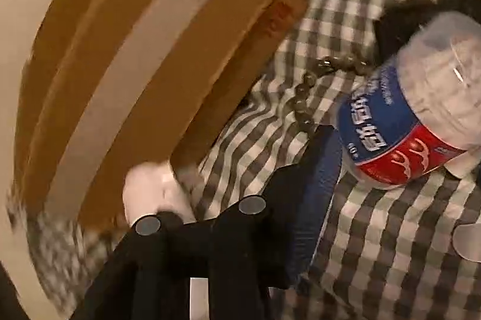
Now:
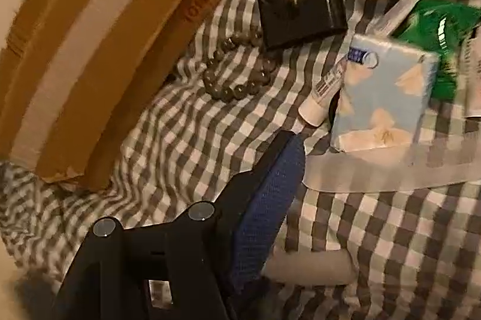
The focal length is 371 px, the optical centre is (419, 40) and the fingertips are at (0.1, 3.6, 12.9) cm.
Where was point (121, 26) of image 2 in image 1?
[183, 45]
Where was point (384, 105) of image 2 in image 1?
out of view
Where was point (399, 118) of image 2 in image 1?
out of view
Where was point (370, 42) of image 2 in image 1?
out of view
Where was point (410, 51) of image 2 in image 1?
out of view
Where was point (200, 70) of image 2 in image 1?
[287, 98]
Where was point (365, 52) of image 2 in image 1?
out of view
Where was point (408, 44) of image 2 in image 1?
out of view
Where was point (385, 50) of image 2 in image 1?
out of view
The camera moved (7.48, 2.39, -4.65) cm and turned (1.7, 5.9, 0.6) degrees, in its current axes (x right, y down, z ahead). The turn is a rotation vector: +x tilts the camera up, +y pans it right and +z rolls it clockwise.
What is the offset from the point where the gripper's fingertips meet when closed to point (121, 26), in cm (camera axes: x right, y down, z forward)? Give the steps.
Same point in image 1: (183, 45)
Lens distortion: too large to triangulate
Depth: about 23.1 cm
Right of the camera: about -24.4 cm
Down from the camera: about -1.2 cm
Offset = (right, down, depth) - fingertips = (-24.4, -1.2, 23.1) - (0.1, 3.6, 12.9) = (-24.5, -4.8, 10.2) cm
Is that point where the fingertips would close? no
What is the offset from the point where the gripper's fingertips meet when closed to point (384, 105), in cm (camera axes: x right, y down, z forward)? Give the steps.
Same point in image 1: out of view, so can't triangulate
Depth: about 20.7 cm
Right of the camera = (x - centre x) * depth / focal length = (384 - 419) * 20.7 / 371 = -2.0 cm
Down from the camera = (y - centre y) * depth / focal length = (105 - 40) * 20.7 / 371 = 3.6 cm
Offset = (right, down, depth) - fingertips = (-2.0, 3.6, 20.7) - (0.1, 3.6, 12.9) = (-2.1, 0.0, 7.8) cm
Is that point where the fingertips would close? no
